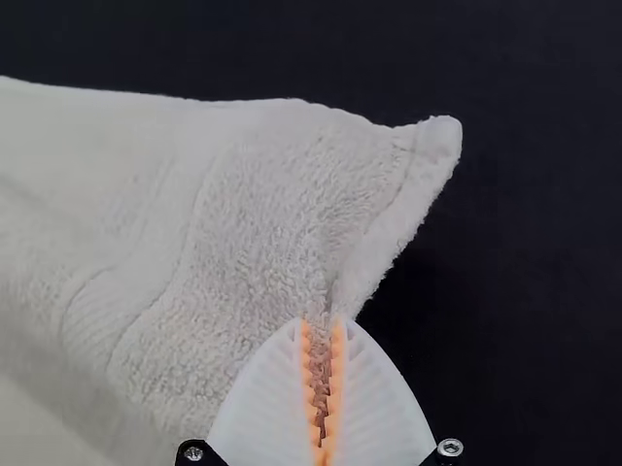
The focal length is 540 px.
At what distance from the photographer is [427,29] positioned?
223 millimetres

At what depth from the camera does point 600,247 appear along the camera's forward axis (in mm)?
167

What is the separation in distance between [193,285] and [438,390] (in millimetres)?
90

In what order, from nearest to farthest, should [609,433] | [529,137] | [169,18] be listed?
[609,433]
[529,137]
[169,18]

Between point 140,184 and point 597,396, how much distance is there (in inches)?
7.48

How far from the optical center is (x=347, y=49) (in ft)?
0.74

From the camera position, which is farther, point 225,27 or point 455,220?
point 225,27

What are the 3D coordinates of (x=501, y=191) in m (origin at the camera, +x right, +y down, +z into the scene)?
(0.067, -0.019, 0.184)

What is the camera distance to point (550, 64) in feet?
0.67

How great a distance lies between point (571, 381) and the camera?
151 mm

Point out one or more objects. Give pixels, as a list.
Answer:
- towel (262, 194)

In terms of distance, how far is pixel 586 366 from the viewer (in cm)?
15.2

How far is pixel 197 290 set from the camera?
182 mm

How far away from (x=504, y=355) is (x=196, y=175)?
0.13m

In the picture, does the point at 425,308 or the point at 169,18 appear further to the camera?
the point at 169,18

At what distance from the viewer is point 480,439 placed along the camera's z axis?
0.15 metres

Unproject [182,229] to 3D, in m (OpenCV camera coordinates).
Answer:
(-0.050, -0.006, 0.194)

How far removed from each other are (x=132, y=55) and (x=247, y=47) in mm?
70
